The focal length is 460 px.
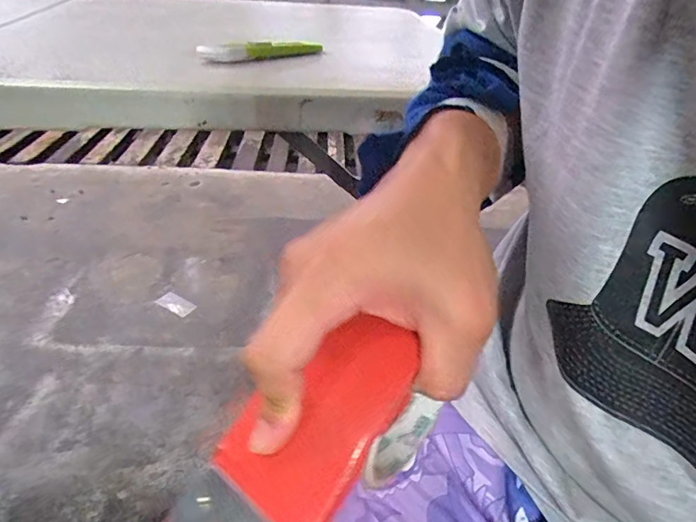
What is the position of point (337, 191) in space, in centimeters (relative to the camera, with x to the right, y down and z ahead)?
(-4.7, -30.3, 200.3)

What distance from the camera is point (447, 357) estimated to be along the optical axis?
183 mm

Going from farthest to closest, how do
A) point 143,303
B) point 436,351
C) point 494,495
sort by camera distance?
point 143,303 > point 494,495 > point 436,351

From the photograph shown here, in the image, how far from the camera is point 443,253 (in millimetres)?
182

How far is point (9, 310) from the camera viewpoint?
127.9 centimetres

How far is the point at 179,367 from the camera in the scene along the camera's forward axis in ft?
3.779

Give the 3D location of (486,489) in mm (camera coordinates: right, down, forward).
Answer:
(85, 141, 282)

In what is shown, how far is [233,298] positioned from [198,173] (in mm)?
1010

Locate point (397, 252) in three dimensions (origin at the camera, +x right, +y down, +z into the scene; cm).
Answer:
(2.0, -0.4, 18.3)

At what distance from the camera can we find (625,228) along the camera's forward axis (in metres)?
0.207

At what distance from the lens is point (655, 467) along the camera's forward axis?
231mm

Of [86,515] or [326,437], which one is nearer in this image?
[326,437]

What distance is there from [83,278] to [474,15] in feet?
4.827

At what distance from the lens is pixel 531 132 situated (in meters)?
0.255

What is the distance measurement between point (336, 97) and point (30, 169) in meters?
2.192

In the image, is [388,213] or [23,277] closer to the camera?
[388,213]

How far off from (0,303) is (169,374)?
1.956 ft

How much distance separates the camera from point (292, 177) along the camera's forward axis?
2091 mm

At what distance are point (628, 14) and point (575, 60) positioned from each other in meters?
0.032

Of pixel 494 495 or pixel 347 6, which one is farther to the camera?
pixel 347 6

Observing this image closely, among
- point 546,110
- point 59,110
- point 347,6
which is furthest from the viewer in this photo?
point 347,6

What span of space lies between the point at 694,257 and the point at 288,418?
18.5 centimetres

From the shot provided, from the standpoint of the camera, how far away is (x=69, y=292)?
4.522ft
